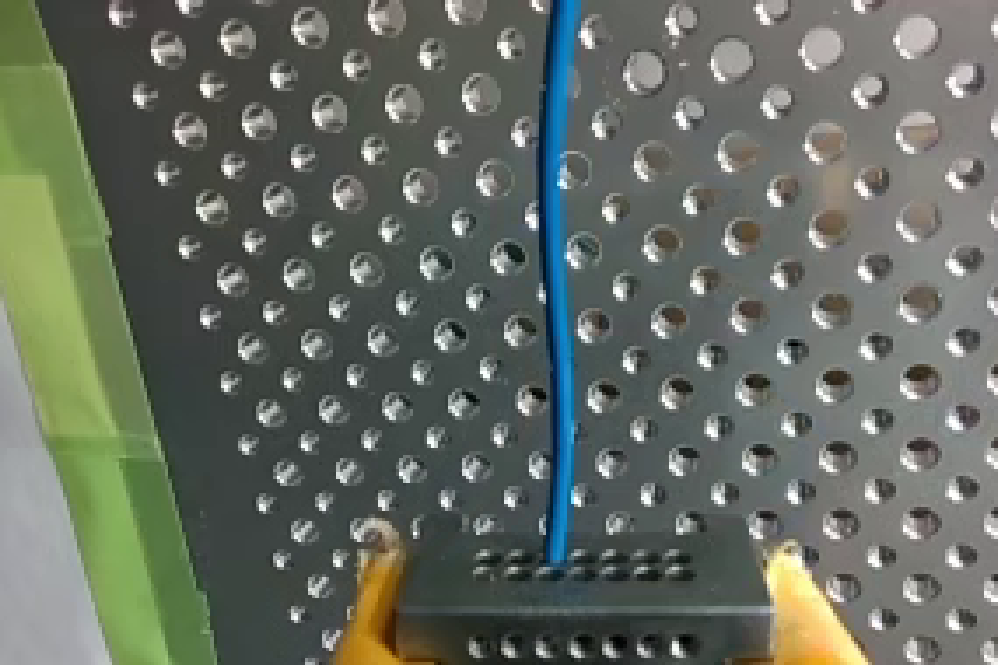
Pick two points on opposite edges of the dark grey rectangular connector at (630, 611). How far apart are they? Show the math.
Actual size: about 4.0 cm
Edges: (396, 621), (770, 606)
Apparent size = sqrt((770 - 396)^2 + (621 - 606)^2) = 374 px
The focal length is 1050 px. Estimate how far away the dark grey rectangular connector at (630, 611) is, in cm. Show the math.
Distance = focal length * actual size / apparent size = 1050 * 4.0 / 374 = 11.2 cm
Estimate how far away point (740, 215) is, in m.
0.255
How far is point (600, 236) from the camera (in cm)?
26.5
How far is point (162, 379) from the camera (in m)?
0.313
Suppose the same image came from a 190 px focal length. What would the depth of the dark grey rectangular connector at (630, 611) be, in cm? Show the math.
Distance = focal length * actual size / apparent size = 190 * 4.0 / 374 = 2.0 cm
